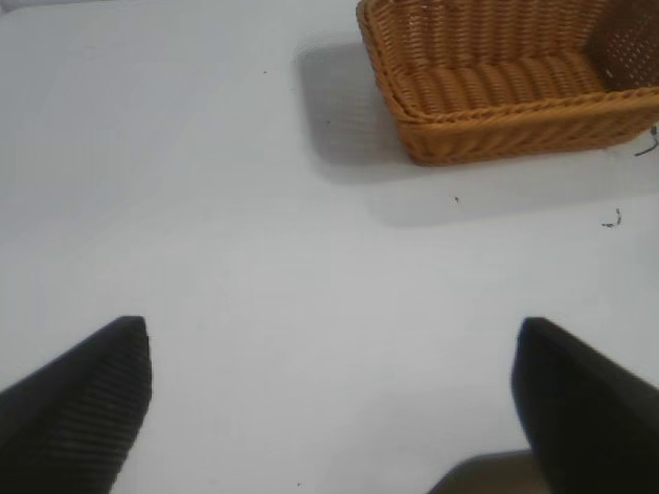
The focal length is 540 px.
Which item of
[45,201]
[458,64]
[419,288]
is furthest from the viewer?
[458,64]

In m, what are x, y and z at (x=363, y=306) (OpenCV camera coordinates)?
(0.023, 0.041, 0.373)

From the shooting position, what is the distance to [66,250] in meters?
0.410

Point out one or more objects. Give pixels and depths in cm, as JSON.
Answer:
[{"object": "basket", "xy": [507, 79], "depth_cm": 49.6}]

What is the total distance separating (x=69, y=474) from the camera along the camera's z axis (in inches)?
3.61

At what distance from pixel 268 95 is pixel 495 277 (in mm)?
265

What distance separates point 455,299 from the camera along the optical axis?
37.4 centimetres

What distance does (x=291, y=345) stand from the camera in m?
0.358

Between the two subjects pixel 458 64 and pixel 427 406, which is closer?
pixel 427 406

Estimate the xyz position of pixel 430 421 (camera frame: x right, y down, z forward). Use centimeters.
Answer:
(6.0, 10.4, 32.6)

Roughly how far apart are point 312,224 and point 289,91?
0.158 meters

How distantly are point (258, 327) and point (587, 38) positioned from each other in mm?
413

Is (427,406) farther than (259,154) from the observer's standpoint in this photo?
No

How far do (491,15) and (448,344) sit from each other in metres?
0.307

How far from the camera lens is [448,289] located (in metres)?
0.379

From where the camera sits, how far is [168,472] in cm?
31.7

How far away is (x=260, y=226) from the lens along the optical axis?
0.415m

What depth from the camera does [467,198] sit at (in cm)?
42.5
